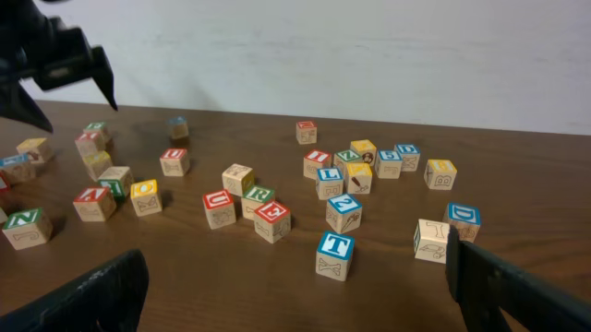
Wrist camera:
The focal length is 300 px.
Moving sideways, through which edge could the plain cube at x=431, y=231 leave the frame after the shorter trip: right or left?
=> right
If you cut the picture in two and binned the half with the plain cube at x=431, y=231, which half, left or right, did you bin?
=> right
If y grows downward from the top of the photo, does the plain cube at x=431, y=231 have a bigger y than the yellow-faced cube at x=440, y=170?
=> yes
